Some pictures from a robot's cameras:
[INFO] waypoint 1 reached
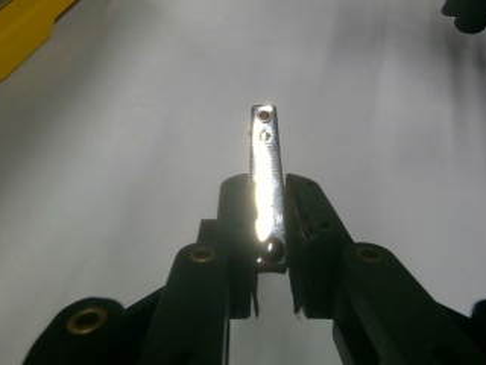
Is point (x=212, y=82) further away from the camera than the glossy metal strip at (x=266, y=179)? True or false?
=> true
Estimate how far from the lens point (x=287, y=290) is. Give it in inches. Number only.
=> 6.8
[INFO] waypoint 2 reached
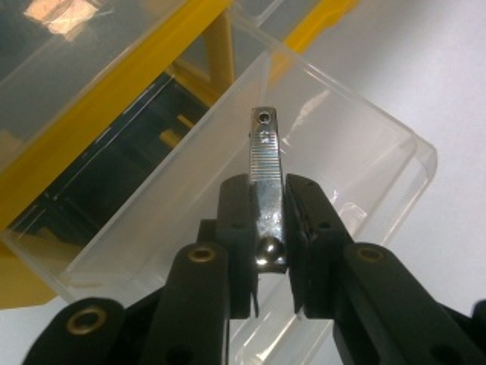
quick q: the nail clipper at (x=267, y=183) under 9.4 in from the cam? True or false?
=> true
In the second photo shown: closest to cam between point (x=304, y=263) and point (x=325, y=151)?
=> point (x=304, y=263)
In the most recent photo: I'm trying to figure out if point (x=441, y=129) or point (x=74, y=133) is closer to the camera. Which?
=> point (x=74, y=133)
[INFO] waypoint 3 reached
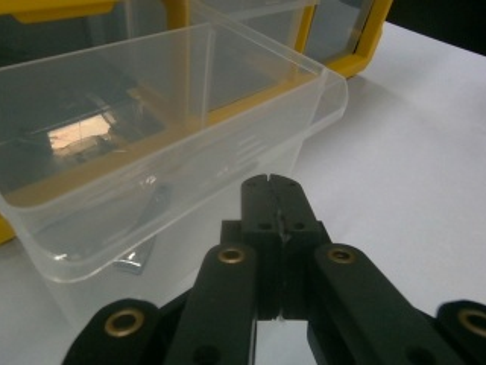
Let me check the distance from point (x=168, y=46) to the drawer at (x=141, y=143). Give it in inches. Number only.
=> 2.5
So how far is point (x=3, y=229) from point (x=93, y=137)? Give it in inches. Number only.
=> 2.4
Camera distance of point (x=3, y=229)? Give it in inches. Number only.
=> 6.1
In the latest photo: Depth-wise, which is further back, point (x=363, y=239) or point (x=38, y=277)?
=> point (x=363, y=239)
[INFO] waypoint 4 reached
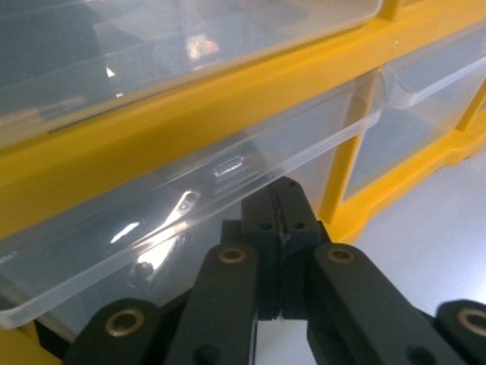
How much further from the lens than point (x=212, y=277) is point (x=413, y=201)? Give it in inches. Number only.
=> 5.3
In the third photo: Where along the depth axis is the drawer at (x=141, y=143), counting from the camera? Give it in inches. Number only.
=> 8.1
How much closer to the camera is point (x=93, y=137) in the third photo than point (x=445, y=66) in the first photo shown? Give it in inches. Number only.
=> 4.2
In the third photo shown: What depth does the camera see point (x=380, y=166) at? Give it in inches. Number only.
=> 10.3
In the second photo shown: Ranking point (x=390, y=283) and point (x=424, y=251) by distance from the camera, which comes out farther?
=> point (x=424, y=251)
